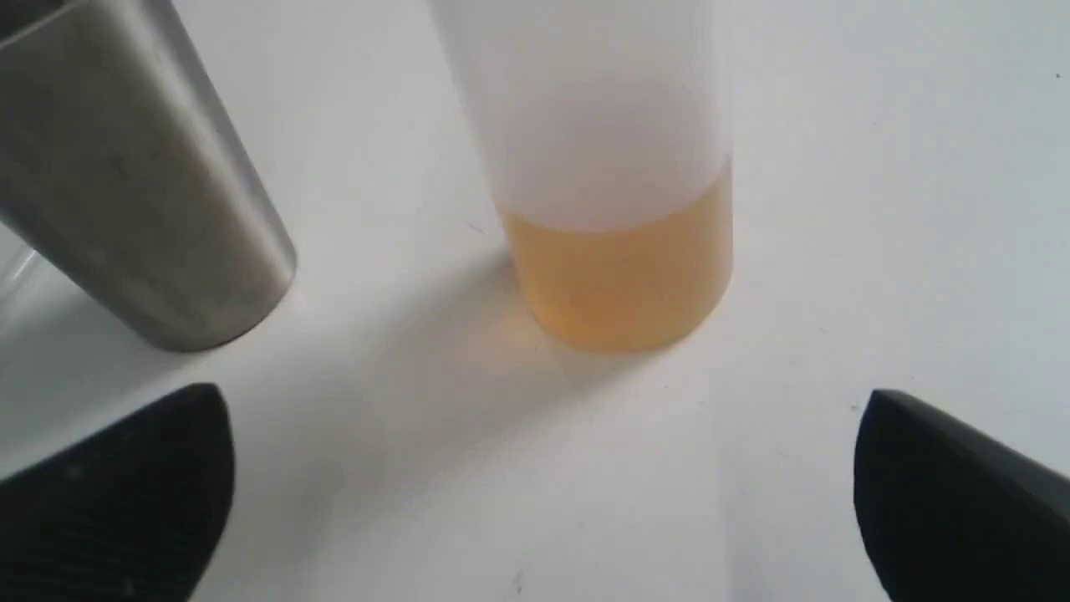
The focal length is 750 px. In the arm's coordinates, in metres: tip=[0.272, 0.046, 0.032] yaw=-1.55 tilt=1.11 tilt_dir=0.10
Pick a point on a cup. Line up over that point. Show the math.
Cup: pixel (133, 176)
Spot straight below the gripper: below the picture
Error right in the picture ≈ -0.108 m
Error up in the picture ≈ 0.086 m
Picture right, in the arm's axes = (cos(yaw), sin(yaw)) = (cos(-1.55), sin(-1.55)) = (0.021, -1.000)
Picture up, in the arm's axes = (-sin(yaw), cos(yaw)) = (1.000, 0.021)
Move = error right × picture right + error up × picture up = -0.108 × (0.021, -1.000) + 0.086 × (1.000, 0.021) = (0.084, 0.110) m
New position = tip + move = (0.272, 0.046) + (0.084, 0.110) = (0.356, 0.156) m
Distance to move = √(0.084² + 0.110²) = 0.138 m
Lined up to begin with (within 0.02 m)? 0.138 ≥ 0.02, so no
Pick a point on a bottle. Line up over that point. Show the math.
Bottle: pixel (614, 168)
Spot straight below the gripper: below the picture
Error right in the picture ≈ 0.013 m
Error up in the picture ≈ 0.066 m
Picture right, in the arm's axes = (cos(yaw), sin(yaw)) = (cos(-1.55), sin(-1.55)) = (0.021, -1.000)
Picture up, in the arm's axes = (-sin(yaw), cos(yaw)) = (1.000, 0.021)
Move = error right × picture right + error up × picture up = 0.013 × (0.021, -1.000) + 0.066 × (1.000, 0.021) = (0.066, -0.012) m
New position = tip + move = (0.272, 0.046) + (0.066, -0.012) = (0.338, 0.034) m
Distance to move = √(0.066² + (-0.012)²) = 0.067 m
Lined up to begin with (within 0.02 m)? 0.067 ≥ 0.02, so no
